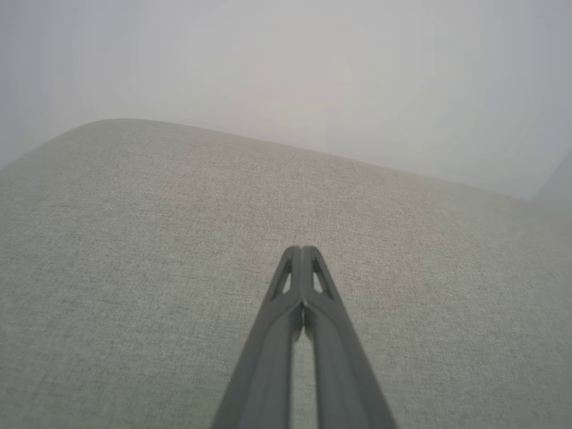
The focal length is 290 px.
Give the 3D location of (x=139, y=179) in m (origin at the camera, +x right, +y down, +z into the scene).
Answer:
(-0.160, -0.039, 0.329)

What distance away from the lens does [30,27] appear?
22.92 inches

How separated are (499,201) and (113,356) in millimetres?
516

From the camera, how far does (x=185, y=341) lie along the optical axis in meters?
0.20

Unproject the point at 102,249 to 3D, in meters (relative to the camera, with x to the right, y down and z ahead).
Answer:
(-0.147, 0.028, 0.243)

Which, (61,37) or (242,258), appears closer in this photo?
(242,258)

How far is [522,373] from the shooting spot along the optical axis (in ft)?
0.68

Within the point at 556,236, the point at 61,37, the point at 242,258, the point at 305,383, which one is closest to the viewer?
the point at 305,383

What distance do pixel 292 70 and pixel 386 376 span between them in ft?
1.91

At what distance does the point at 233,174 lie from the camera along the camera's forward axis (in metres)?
0.36

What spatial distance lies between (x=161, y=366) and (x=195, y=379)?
0.074ft

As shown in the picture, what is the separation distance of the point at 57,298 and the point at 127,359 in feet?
0.23

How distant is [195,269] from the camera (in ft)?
0.78

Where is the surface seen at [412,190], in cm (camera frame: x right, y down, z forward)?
(17.7, -3.4, 40.0)

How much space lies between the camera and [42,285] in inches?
8.35

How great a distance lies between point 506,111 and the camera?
0.61 meters

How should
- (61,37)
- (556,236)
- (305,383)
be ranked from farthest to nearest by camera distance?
(61,37)
(556,236)
(305,383)

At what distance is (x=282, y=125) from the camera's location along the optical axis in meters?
0.67

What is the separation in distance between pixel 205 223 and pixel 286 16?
0.47m

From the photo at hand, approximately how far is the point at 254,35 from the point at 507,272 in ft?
1.90

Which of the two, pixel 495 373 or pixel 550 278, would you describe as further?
pixel 550 278

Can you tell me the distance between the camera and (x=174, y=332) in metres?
0.20
